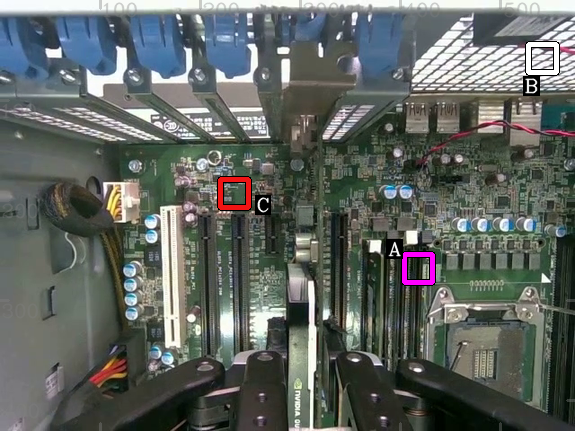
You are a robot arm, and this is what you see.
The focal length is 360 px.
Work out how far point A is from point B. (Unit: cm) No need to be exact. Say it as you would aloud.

Thirteen centimetres.

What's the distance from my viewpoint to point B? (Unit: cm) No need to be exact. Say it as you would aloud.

Thirteen centimetres.

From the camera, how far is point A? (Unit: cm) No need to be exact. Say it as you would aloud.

Twenty-two centimetres.

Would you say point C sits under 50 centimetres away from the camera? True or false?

True.

